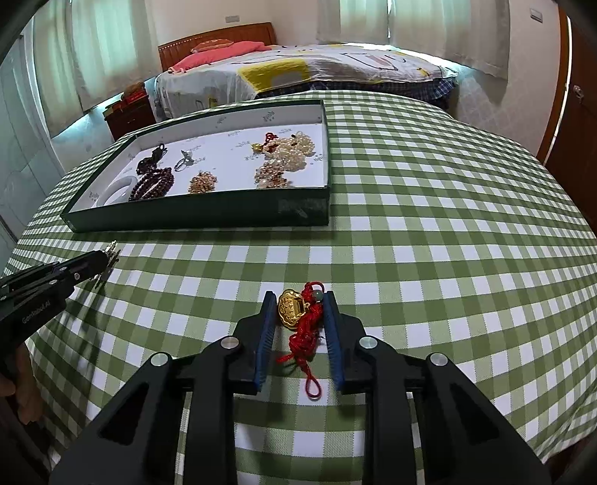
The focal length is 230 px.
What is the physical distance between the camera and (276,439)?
0.083m

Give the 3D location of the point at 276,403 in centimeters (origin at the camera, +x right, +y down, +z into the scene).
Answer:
(-1.1, 8.1, 9.6)

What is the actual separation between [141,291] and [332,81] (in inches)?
30.67

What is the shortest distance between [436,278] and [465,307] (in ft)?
0.096

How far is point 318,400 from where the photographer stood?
0.096m

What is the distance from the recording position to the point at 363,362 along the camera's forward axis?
2.77 inches

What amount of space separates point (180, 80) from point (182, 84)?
0.281 ft

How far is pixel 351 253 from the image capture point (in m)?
0.154

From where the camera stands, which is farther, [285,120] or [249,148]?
[285,120]

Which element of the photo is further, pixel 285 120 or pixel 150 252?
pixel 285 120

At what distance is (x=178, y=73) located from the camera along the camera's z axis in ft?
4.510

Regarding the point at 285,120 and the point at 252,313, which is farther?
the point at 285,120

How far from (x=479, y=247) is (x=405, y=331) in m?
0.100

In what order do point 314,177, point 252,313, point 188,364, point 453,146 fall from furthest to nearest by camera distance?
point 453,146 > point 314,177 > point 252,313 > point 188,364

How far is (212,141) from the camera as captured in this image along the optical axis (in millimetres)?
294

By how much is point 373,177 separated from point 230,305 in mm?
167

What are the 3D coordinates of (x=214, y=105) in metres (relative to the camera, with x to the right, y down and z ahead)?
(-0.289, -0.473, 0.667)

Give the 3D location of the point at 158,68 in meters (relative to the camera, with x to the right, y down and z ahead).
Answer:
(-1.383, -1.710, 1.503)

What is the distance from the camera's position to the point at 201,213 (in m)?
0.165

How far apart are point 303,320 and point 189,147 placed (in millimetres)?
299

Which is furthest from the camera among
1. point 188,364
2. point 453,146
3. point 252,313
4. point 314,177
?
point 453,146

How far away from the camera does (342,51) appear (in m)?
0.875

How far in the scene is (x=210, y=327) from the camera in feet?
0.413
